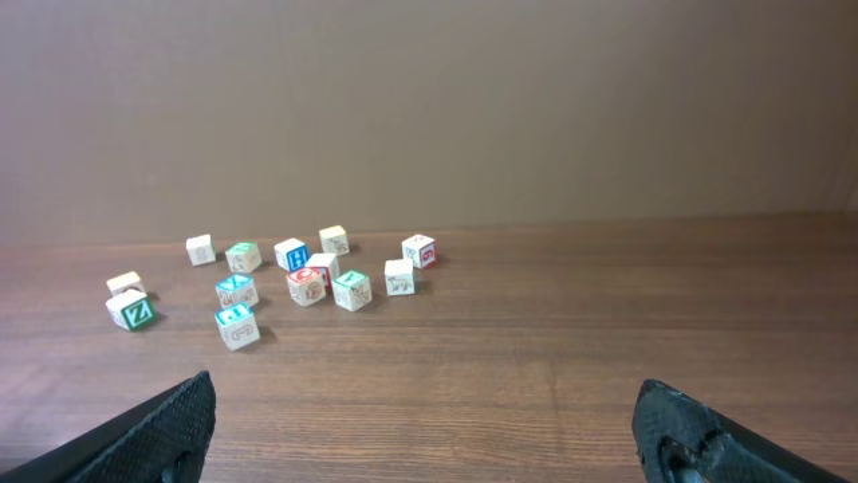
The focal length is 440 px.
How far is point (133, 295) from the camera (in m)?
0.47
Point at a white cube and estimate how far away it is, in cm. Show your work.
Pixel: (236, 321)
Endpoints: (230, 307), (245, 346)
Span in pixels = √((245 - 230)² + (346 - 307)²) = 42 px
True span ≈ 4.0 cm
Distance = focal length · true span / span in pixels = 440 · 4.0 / 42 = 41.9 cm
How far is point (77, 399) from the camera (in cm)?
37.2
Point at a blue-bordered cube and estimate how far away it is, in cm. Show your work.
Pixel: (290, 250)
Endpoints: (277, 260), (307, 250)
Span in pixels = √((307 - 277)² + (260 - 250)²) = 32 px
True span ≈ 4.0 cm
Distance = focal length · true span / span in pixels = 440 · 4.0 / 32 = 55.0 cm
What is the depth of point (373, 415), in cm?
33.1
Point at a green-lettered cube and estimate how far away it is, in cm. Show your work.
Pixel: (129, 306)
Endpoints: (123, 293), (140, 327)
Span in pixels = √((140 - 123)² + (327 - 293)²) = 38 px
True span ≈ 4.0 cm
Distance = focal length · true span / span in pixels = 440 · 4.0 / 38 = 46.3 cm
